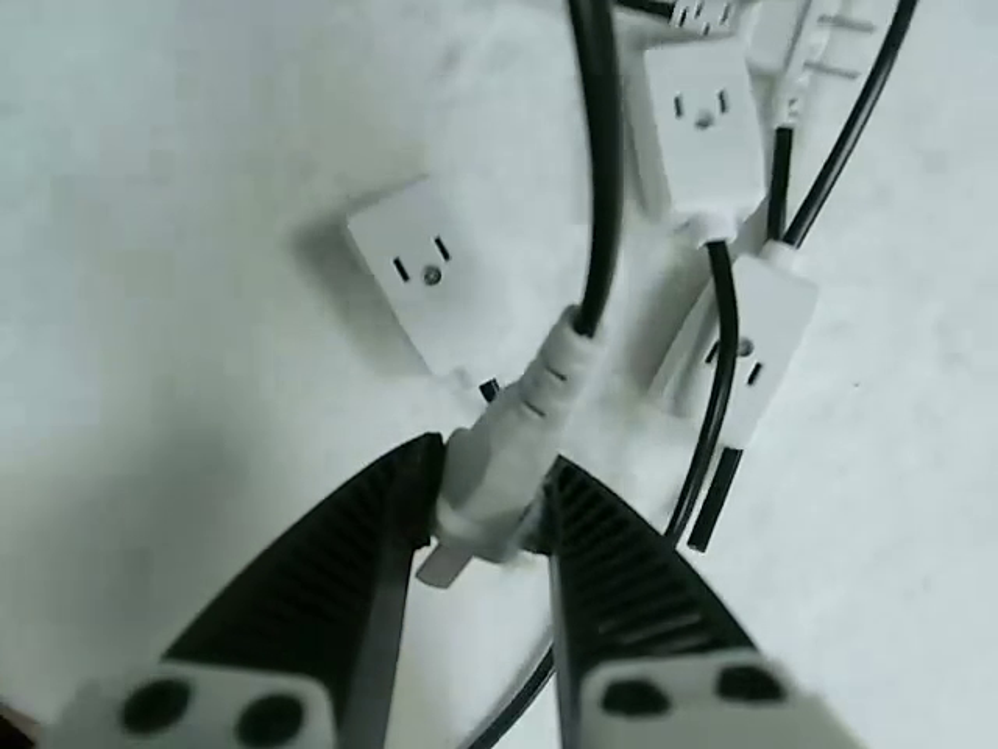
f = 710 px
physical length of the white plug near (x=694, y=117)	5.4 centimeters
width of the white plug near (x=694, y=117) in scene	3.2 centimeters
